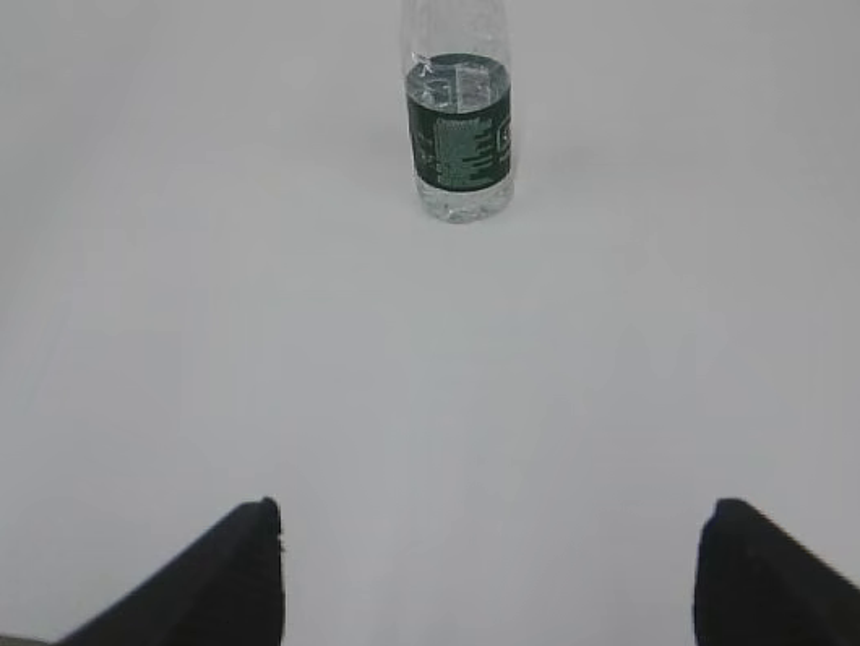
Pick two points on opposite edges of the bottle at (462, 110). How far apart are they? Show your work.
Real size ≈ 5.6 cm
Opposite edges: (407, 112), (511, 110)
Apparent size = √((511 - 407)² + (112 - 110)²) = 104 px
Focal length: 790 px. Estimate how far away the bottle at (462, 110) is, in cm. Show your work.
Depth = focal length · real size / apparent size = 790 · 5.6 / 104 = 42.5 cm
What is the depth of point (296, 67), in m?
0.578
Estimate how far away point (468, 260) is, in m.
0.469
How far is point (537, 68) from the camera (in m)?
0.580
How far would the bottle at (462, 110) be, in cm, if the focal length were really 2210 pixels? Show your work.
Depth = focal length · real size / apparent size = 2210 · 5.6 / 104 = 119.0 cm
